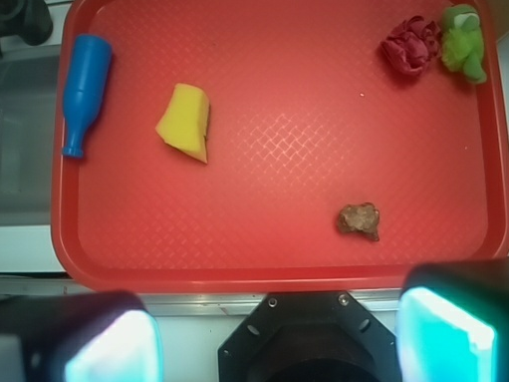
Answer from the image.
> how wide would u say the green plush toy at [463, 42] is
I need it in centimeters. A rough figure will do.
Approx. 3 cm
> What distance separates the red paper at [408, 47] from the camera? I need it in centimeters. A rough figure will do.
Approx. 27 cm
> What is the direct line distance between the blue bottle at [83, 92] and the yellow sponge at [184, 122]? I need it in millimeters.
Approx. 95 mm
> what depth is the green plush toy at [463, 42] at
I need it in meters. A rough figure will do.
Approx. 0.28 m
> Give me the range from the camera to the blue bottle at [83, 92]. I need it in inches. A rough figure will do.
Approx. 11 in
